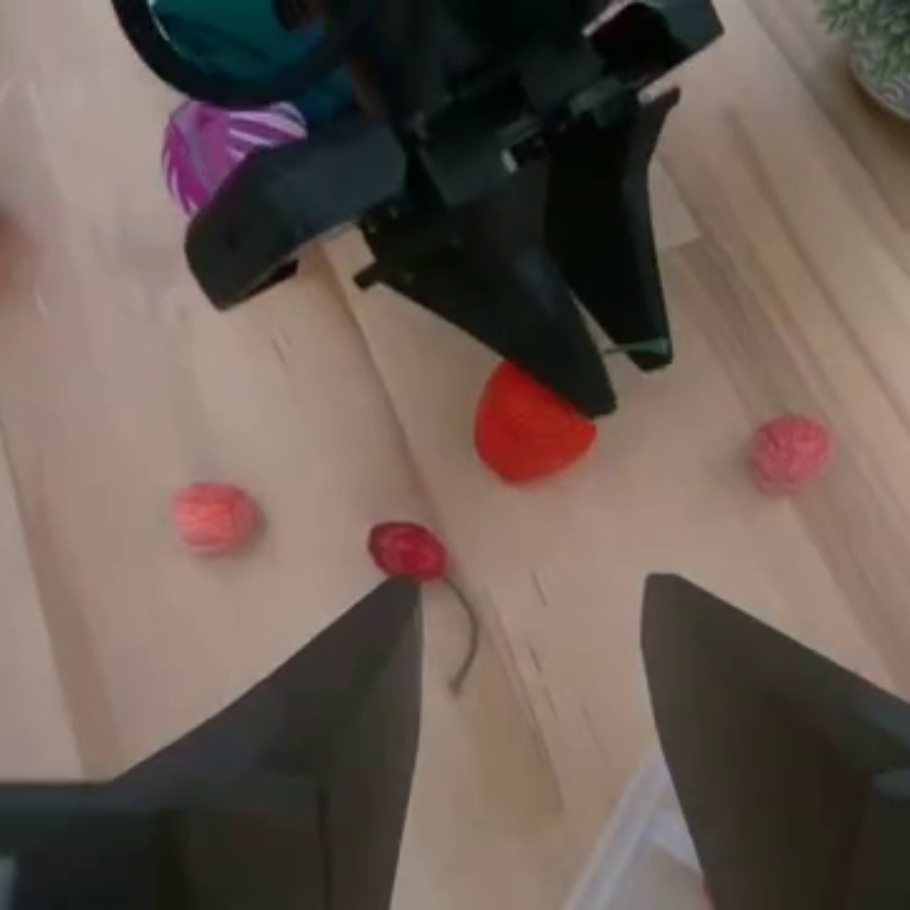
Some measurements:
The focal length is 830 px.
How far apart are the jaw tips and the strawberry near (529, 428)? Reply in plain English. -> The Euclidean distance from the gripper fingertips to the strawberry near (529, 428) is 159 mm.
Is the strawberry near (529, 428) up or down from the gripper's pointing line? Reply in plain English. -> For pointing at the strawberry near (529, 428), the required vertical shift in gripper coordinates is down.
